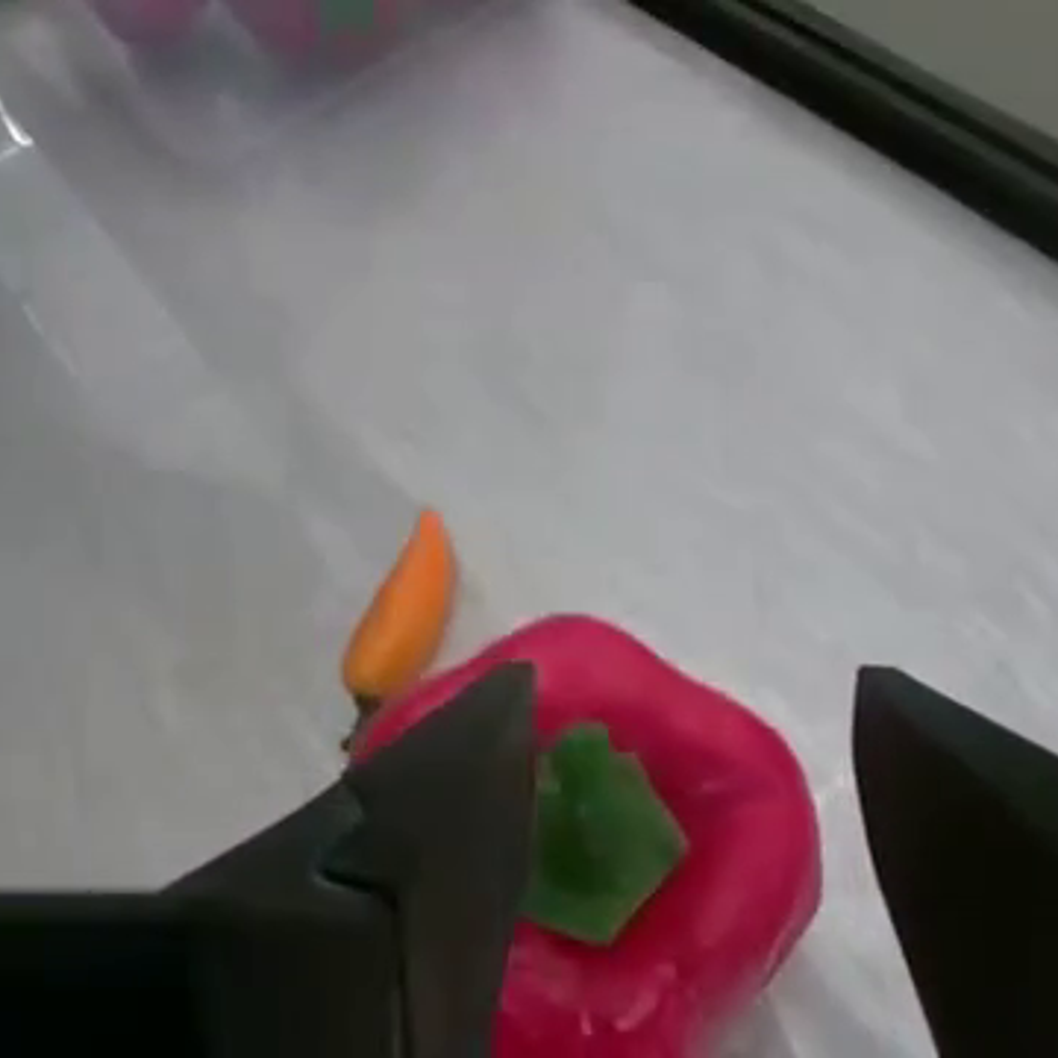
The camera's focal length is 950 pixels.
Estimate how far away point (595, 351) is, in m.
0.281
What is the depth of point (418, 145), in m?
0.338
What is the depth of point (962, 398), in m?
0.264
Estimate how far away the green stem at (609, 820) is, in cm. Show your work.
Physical span ≈ 2.7 cm
Edge pixels: (594, 945), (618, 749)
Span in pixels = √((618 − 594)² + (945 − 749)²) = 197 px
Distance = focal length × physical span / span in pixels = 950 × 2.7 / 197 = 13.0 cm
